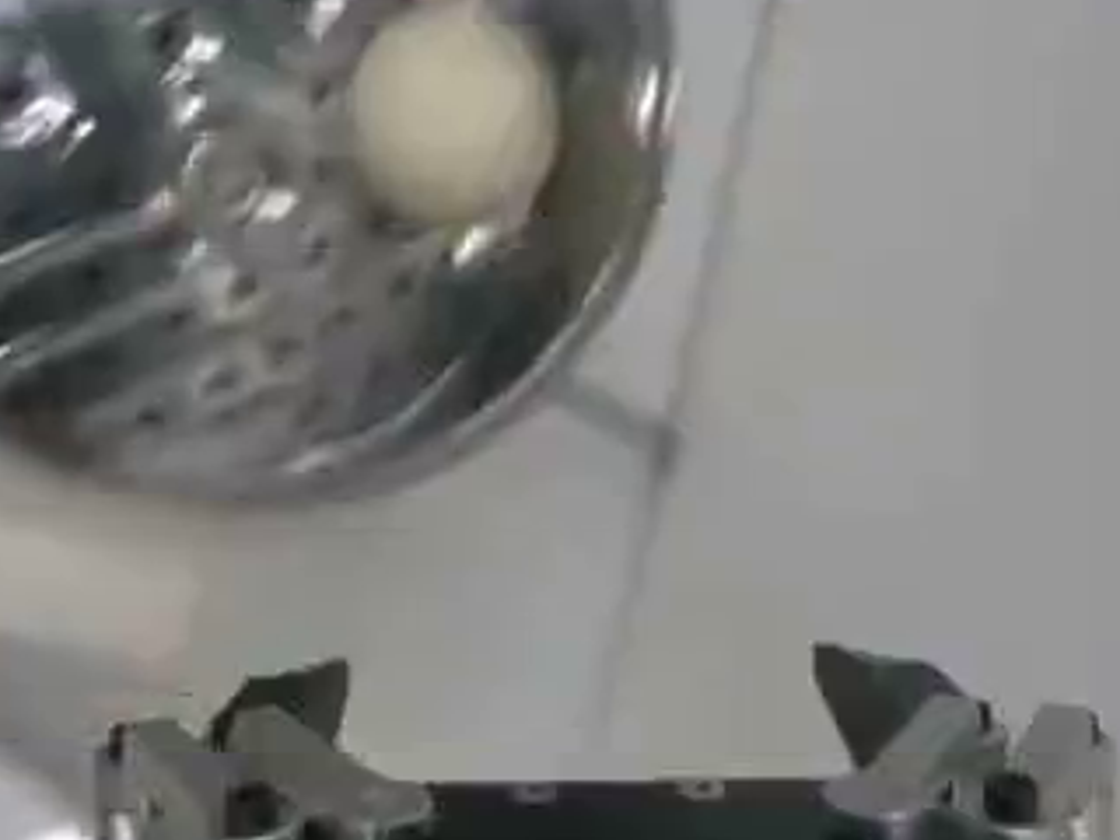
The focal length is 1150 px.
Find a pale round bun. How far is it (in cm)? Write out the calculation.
Pixel: (453, 103)
Edge pixels: (434, 9), (476, 219)
Size in pixels = √((476 − 434)² + (219 − 9)²) = 214 px
Actual size ≈ 7.0 cm
Distance from the camera = focal length × actual size ÷ size in pixels = 1150 × 7.0 ÷ 214 = 37.6 cm
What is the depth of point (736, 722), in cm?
52.1
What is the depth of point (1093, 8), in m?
0.513
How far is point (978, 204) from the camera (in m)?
0.524
